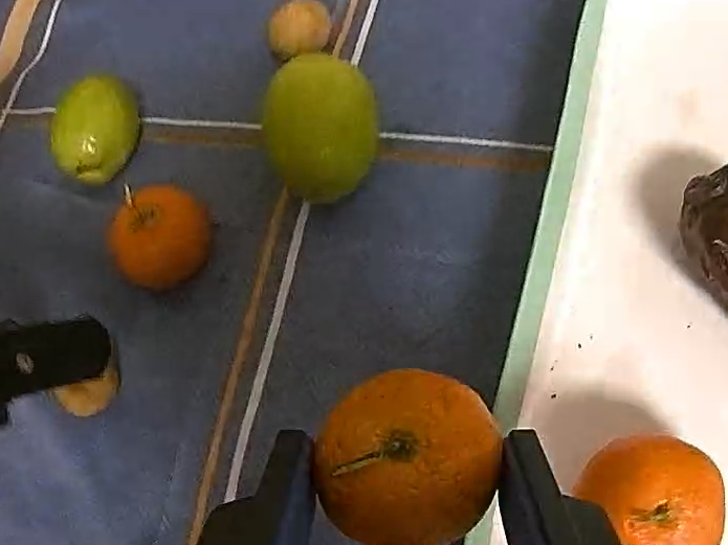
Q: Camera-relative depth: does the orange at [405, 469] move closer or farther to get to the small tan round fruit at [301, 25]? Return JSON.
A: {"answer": "farther"}
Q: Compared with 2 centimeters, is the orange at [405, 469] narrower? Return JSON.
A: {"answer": false}
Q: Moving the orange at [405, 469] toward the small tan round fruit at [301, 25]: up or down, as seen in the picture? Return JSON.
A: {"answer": "up"}
